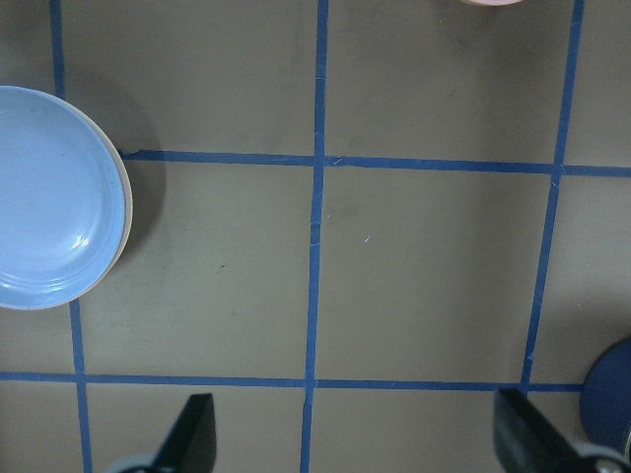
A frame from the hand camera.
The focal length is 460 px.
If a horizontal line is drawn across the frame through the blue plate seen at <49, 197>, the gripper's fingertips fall below it.
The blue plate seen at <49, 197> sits 0.41 metres from the gripper's fingertips.
